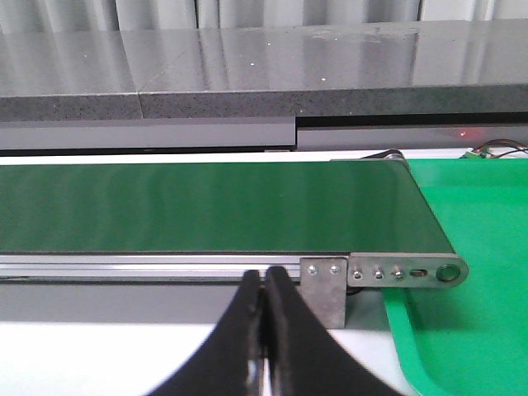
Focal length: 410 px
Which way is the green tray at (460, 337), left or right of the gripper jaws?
right
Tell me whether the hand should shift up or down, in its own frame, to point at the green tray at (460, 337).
down
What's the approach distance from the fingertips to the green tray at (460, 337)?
5.8 inches
